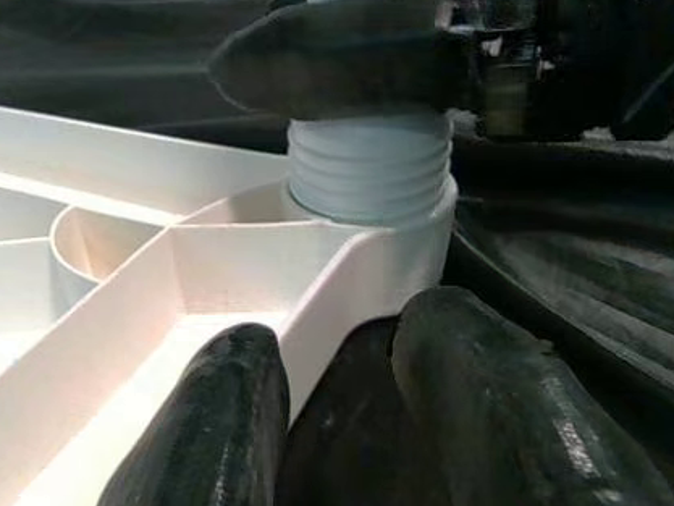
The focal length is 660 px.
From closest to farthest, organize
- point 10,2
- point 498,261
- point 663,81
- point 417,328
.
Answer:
point 417,328, point 663,81, point 498,261, point 10,2

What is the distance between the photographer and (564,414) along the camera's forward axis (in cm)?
6.5

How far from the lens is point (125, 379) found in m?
0.156

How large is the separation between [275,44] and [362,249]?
56 millimetres

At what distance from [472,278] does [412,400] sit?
0.115m

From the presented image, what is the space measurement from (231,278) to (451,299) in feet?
0.311

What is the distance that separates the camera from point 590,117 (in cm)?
14.9

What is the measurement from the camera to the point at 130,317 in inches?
6.28

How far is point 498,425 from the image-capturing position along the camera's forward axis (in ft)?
0.219

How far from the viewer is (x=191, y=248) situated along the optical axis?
173 millimetres

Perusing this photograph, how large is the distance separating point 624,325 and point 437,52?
10.3 centimetres

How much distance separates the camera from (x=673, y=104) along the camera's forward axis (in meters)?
0.139

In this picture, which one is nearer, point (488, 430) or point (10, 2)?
point (488, 430)

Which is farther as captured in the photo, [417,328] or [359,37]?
[359,37]

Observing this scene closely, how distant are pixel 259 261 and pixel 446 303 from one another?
0.092 meters

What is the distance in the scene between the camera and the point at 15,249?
171 millimetres

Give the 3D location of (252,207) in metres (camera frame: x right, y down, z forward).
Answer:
(-0.025, -0.013, 0.194)

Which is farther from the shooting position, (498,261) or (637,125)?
(498,261)

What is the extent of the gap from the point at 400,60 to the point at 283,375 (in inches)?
3.04

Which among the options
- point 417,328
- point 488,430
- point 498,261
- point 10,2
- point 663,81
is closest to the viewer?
point 488,430

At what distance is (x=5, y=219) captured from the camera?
204 mm

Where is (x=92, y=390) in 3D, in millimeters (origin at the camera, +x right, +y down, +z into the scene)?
(-56, 32, 145)

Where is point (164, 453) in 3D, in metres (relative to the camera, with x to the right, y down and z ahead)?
(-0.017, 0.020, 0.064)
